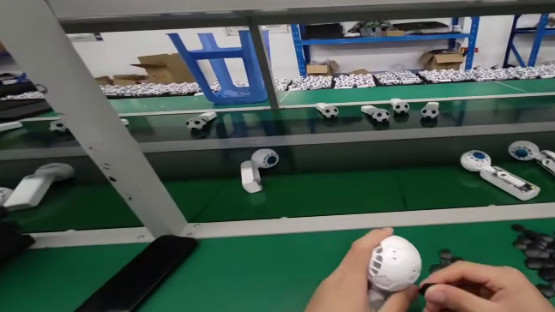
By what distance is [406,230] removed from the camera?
453mm

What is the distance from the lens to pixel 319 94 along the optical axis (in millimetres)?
2231

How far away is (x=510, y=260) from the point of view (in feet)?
1.140

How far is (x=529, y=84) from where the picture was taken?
5.512 feet

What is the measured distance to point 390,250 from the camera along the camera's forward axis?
0.910 feet

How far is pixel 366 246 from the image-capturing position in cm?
28.9

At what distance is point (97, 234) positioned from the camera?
655 mm

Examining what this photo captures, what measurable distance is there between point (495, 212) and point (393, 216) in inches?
7.49

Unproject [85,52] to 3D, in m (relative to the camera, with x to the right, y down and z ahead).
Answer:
(-2.192, -1.666, 3.742)

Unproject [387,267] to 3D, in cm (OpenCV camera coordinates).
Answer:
(10.9, 14.5, 27.0)

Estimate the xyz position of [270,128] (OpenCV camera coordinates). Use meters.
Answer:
(-0.028, -0.189, 1.429)

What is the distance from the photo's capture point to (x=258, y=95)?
1.301 metres

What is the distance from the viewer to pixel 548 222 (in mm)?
380
